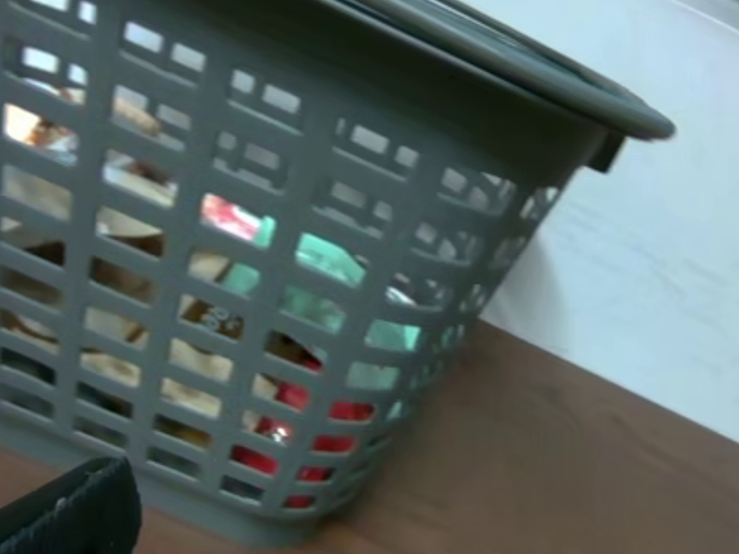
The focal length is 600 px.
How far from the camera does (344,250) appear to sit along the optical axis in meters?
0.213

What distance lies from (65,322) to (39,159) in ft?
0.227

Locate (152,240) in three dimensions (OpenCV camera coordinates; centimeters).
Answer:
(-8.4, -1.4, 24.7)

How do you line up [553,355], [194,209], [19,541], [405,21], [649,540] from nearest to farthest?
1. [19,541]
2. [405,21]
3. [194,209]
4. [649,540]
5. [553,355]

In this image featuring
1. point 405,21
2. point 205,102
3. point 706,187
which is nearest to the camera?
point 405,21

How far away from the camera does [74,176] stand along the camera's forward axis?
22.2 cm

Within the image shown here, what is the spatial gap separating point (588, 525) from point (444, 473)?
115mm

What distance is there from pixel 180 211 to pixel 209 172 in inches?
0.81

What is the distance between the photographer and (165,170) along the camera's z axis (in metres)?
0.212

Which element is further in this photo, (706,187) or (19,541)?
(706,187)

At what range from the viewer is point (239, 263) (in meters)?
0.225

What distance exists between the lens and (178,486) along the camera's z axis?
0.990 feet

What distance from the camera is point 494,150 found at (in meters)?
0.183

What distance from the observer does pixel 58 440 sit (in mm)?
306

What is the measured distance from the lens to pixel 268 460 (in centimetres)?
28.1

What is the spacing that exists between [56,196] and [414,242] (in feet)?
0.432

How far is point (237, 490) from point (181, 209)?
14.7 cm

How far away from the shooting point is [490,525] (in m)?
0.387

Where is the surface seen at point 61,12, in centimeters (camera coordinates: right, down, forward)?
(-9.3, -8.1, 19.6)

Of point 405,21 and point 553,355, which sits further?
point 553,355

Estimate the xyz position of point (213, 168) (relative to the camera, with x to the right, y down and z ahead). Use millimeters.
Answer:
(-51, -36, 207)

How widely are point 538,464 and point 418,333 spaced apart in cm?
28.1

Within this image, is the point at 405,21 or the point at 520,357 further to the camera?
the point at 520,357
